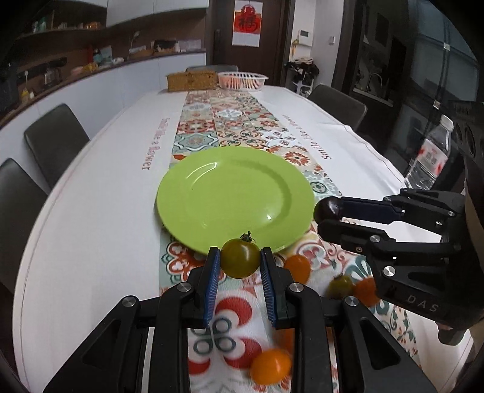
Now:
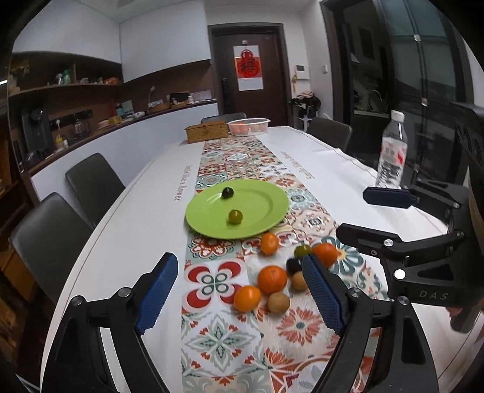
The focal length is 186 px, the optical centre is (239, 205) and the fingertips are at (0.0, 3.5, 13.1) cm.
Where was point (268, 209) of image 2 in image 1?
[283, 203]
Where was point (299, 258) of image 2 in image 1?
[335, 292]
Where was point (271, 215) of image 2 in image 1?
[291, 216]
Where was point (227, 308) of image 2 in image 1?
[237, 375]
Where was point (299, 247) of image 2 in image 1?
[338, 278]
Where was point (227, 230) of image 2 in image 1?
[220, 233]
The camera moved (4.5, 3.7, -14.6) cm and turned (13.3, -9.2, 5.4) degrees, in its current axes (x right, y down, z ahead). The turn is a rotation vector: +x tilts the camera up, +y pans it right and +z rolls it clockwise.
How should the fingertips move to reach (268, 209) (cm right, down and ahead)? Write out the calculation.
In image 1: (283, 203)
Lens distortion: small
Without the rotation = (283, 203) rotated by (-13.3, 9.2, -5.4) degrees = (319, 242)
Shift in x = 319 - 268 = 51 px
Pixels from centre = 319 - 239 = 80 px
Depth = (focal length × move right - pixels from centre × move ahead) / shift = (186 × 4.5 - 80 × (-14.6)) / 51 = (837 - (-1168)) / 51 = 2005 / 51 = 39.3 cm
Right of the camera ≈ 6.0 cm
Down from the camera ≈ 0.8 cm
Offset = (right, down, depth) - fingertips = (6.0, 0.8, 39.3) - (0.0, 3.5, 13.1) = (6.0, -2.7, 26.2) cm
Would closing now pinch that exact spot? no
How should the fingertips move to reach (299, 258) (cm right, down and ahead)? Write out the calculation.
In image 1: (335, 292)
Lens distortion: too large to triangulate
Estimated depth ≈ 25.0 cm
Right of the camera ≈ 8.5 cm
Down from the camera ≈ 7.6 cm
Offset = (right, down, depth) - fingertips = (8.5, 7.6, 25.0) - (0.0, 3.5, 13.1) = (8.5, 4.1, 11.9) cm
Would closing now pinch that exact spot? no
